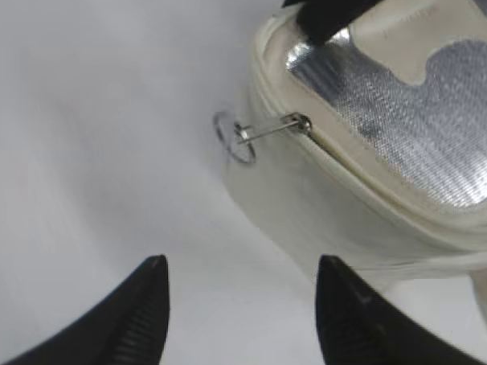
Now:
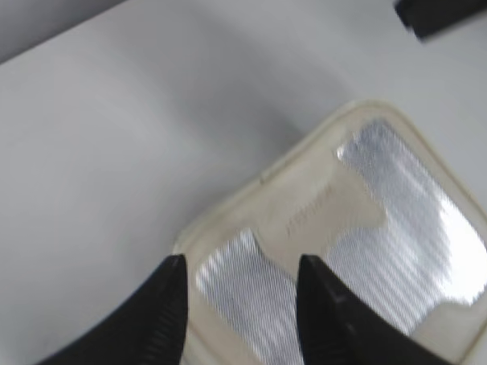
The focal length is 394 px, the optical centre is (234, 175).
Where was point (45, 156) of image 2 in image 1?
[113, 30]
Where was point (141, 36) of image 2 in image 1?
out of view
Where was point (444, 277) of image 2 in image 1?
out of view
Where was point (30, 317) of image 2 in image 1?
[84, 167]
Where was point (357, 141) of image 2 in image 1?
out of view
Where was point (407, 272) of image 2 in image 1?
out of view
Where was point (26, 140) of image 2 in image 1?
[96, 14]
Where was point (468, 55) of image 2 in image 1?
out of view
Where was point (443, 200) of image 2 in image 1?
out of view
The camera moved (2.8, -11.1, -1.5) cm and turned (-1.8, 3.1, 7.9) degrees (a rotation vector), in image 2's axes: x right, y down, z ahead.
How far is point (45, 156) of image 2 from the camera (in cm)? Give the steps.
Same point in image 1: (113, 30)
Lens distortion: small
Without the rotation = (113, 30) rotated by (1.8, -3.1, -7.9) degrees = (67, 33)
Parallax in y = 33 - 156 = -123 px
Pixels from centre = 33 - 175 = -142 px
Depth = (focal length · move down - pixels from centre · move ahead) / parallax = (394 · (-11.1) - (-142) · (-1.5)) / (-123) = (-4373.4 - 213) / (-123) = -4586.4 / (-123) = 37.3 cm
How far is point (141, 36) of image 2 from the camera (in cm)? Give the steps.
Same point in image 1: out of view, so can't triangulate
Depth by eye ≈ 45.5 cm
